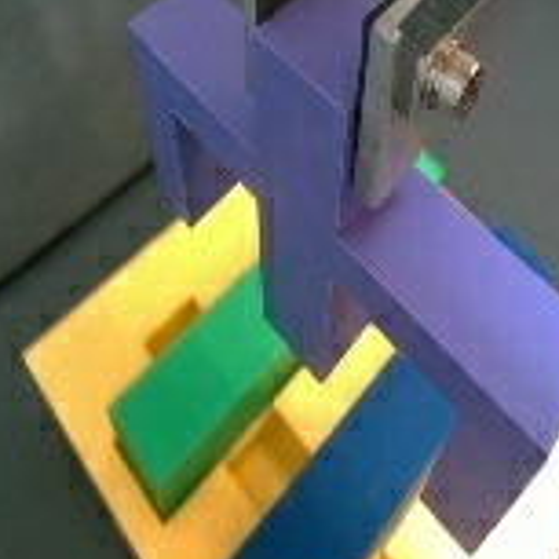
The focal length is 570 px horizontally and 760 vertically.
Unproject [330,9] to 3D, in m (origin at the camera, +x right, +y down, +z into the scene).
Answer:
(0.013, -0.050, 0.137)

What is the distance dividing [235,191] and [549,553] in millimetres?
215

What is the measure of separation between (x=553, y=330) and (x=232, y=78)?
106 millimetres

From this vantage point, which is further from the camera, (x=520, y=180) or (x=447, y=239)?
(x=520, y=180)

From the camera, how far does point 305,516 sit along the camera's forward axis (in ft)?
0.781

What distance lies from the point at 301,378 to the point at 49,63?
0.227 metres

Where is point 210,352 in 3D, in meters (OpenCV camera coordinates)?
(-0.032, 0.025, 0.269)

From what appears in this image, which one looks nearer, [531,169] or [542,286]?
[542,286]

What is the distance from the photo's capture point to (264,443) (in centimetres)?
30.0

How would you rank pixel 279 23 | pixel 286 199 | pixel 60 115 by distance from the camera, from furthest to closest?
pixel 60 115
pixel 286 199
pixel 279 23

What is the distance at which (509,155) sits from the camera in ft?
1.455

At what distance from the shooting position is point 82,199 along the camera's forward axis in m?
0.387

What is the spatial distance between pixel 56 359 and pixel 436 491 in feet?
0.649

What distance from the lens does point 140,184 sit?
41.2 cm

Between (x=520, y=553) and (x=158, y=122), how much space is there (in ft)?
0.702

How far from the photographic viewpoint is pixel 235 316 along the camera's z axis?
27.7 centimetres

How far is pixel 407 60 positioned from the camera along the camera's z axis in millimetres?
105

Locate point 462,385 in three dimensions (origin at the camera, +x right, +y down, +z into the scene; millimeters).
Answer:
(44, 19, 138)

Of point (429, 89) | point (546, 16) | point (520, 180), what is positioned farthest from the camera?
point (546, 16)

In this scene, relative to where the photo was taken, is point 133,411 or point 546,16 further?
point 546,16

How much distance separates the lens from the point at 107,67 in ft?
1.272

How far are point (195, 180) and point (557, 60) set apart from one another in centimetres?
41.3

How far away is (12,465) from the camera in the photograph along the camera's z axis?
12.74 inches
